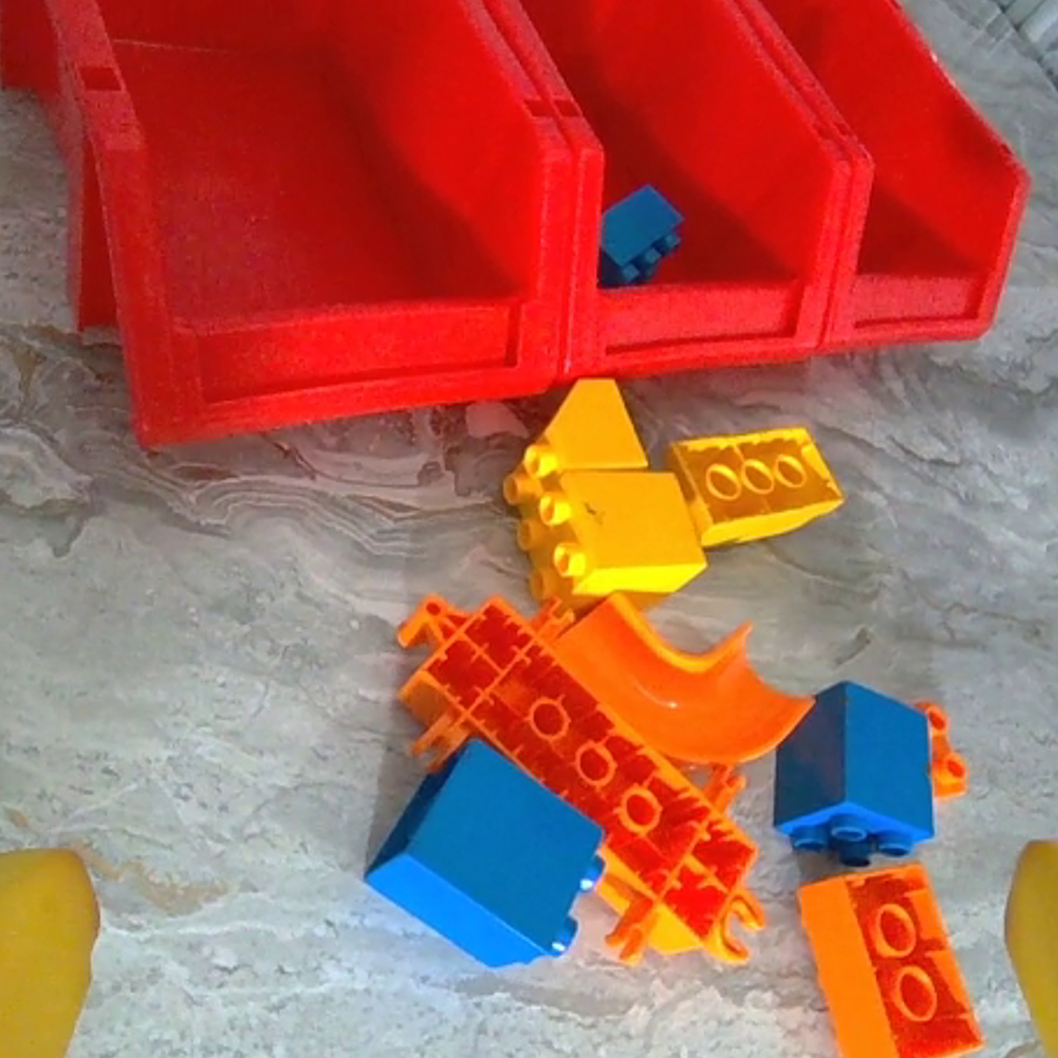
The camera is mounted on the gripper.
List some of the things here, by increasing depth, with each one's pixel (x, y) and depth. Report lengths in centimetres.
1. blue toy block: [492, 861]; 19.6 cm
2. orange toy block: [676, 865]; 22.3 cm
3. blue toy block: [854, 777]; 25.0 cm
4. yellow toy block: [588, 537]; 25.0 cm
5. orange curved toy piece: [711, 707]; 26.7 cm
6. yellow toy block: [593, 429]; 26.9 cm
7. orange toy block: [949, 767]; 29.8 cm
8. yellow toy block: [767, 483]; 30.8 cm
9. blue toy block: [642, 229]; 32.2 cm

